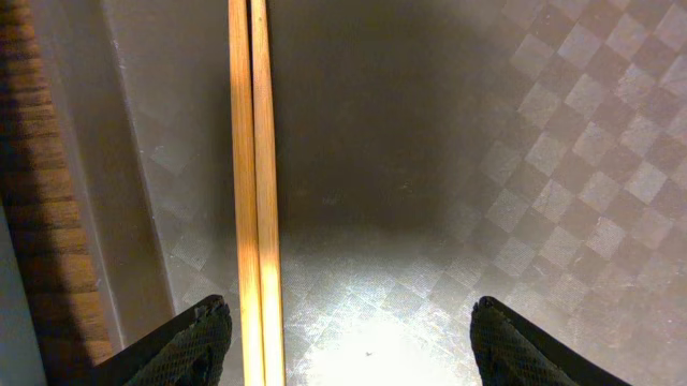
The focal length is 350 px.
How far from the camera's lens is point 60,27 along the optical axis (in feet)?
0.388

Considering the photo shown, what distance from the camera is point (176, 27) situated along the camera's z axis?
0.394 feet

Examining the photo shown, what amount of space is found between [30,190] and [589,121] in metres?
0.200

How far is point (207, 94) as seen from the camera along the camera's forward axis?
12.2 centimetres

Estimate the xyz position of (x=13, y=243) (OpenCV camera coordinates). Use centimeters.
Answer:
(-11.7, 1.8, 12.1)

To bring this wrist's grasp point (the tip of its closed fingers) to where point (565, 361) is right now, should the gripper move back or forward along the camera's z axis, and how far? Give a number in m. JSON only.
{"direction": "back", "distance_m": 0.036}

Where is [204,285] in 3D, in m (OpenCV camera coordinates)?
(-0.052, 0.034, 0.127)

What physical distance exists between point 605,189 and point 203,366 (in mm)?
145

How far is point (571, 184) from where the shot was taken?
127 millimetres

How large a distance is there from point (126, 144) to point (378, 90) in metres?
0.091

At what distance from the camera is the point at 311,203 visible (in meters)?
0.125

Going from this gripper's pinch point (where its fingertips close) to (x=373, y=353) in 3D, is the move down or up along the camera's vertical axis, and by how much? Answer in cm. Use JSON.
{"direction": "down", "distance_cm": 2.6}

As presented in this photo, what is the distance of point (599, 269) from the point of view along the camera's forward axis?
0.424ft

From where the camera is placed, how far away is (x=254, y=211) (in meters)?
0.120

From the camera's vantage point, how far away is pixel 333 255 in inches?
5.00

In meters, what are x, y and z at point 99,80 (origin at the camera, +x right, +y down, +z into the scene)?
(-0.086, -0.039, 0.120)

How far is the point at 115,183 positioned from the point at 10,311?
0.050 metres

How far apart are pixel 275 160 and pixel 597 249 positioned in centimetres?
12.3

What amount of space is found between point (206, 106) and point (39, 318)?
9.7 cm

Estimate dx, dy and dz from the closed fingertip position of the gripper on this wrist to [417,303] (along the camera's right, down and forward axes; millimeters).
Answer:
(27, 7, 34)

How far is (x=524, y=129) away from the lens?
4.92 inches

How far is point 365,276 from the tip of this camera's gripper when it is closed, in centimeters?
3.4
